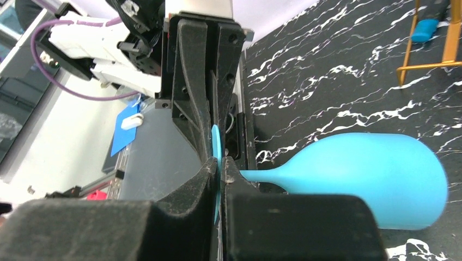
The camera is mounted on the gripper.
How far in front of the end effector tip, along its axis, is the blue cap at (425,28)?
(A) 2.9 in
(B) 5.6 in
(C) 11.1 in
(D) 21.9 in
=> (C) 11.1 in
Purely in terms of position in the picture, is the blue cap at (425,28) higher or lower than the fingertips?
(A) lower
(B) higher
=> (B) higher
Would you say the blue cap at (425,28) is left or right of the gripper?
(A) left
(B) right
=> (B) right
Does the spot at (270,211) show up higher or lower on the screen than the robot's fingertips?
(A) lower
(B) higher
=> (A) lower
